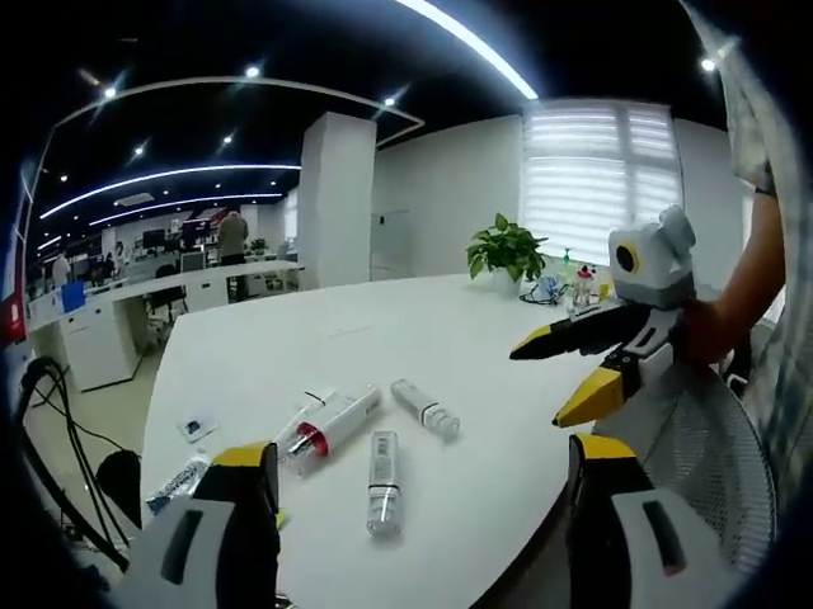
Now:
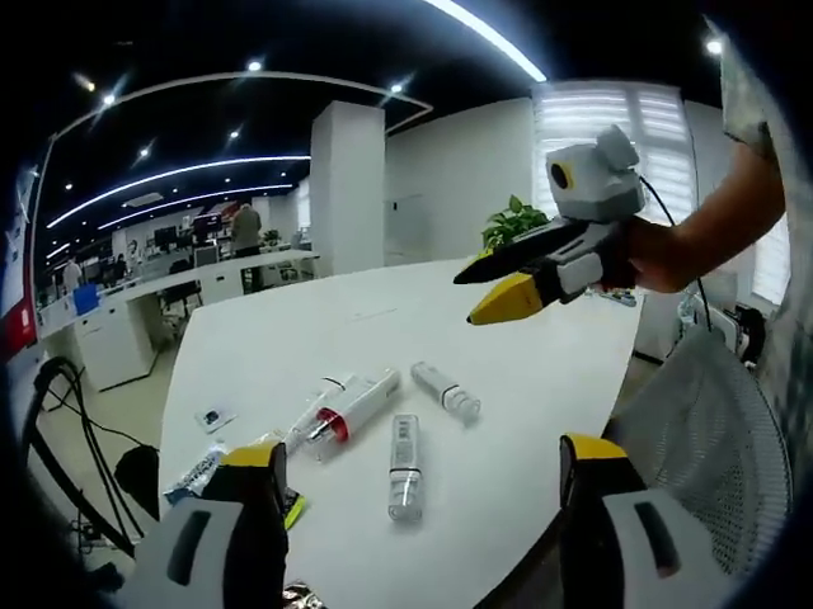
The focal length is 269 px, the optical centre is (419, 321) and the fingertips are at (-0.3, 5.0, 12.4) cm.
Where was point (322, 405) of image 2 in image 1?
[302, 419]
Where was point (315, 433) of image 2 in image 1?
[296, 447]
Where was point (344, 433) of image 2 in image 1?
[324, 448]
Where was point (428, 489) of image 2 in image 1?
[408, 505]
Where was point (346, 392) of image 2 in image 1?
[326, 408]
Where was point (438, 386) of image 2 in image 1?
[418, 404]
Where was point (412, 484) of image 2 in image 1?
[390, 500]
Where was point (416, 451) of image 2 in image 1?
[394, 467]
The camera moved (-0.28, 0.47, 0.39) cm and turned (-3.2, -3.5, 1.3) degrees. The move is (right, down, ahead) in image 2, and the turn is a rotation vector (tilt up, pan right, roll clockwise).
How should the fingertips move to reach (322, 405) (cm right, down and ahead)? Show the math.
Same point in image 1: (302, 419)
Lens distortion: too large to triangulate
Depth ≈ 30.8 cm
Right of the camera ≈ -12.1 cm
Down from the camera ≈ 10.4 cm
Offset = (right, down, depth) − fingertips = (-12.1, 10.4, 30.8) − (-0.3, 5.0, 12.4) = (-11.8, 5.4, 18.4) cm
Between the fingers? no
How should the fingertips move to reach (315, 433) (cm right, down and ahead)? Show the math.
Same point in image 1: (296, 447)
Lens distortion: too large to triangulate
Depth ≈ 26.3 cm
Right of the camera ≈ -11.4 cm
Down from the camera ≈ 12.3 cm
Offset = (right, down, depth) − fingertips = (-11.4, 12.3, 26.3) − (-0.3, 5.0, 12.4) = (-11.1, 7.3, 13.9) cm
Between the fingers? no
